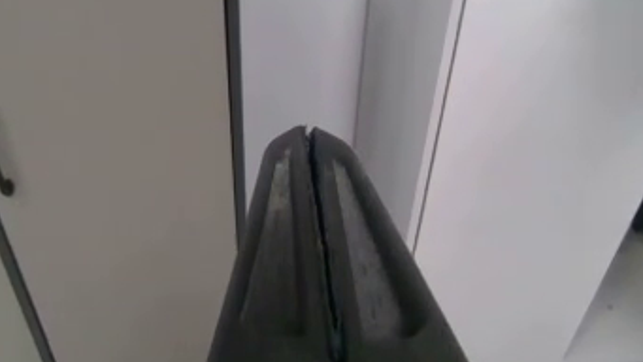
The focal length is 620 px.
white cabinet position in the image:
(412,36)
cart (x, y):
Can't see any cart
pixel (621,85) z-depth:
55.2 cm
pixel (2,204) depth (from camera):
52.0 cm
